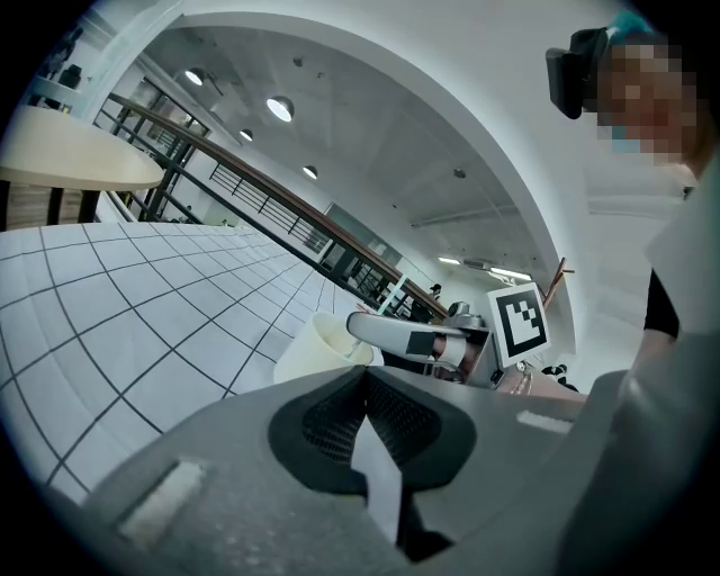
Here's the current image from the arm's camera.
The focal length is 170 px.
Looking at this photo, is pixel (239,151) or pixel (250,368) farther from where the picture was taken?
pixel (239,151)
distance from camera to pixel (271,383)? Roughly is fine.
~16 centimetres
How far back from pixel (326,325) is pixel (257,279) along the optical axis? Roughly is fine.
~13 centimetres
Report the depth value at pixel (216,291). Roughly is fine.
~21 centimetres
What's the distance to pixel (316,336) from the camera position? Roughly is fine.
~14 centimetres
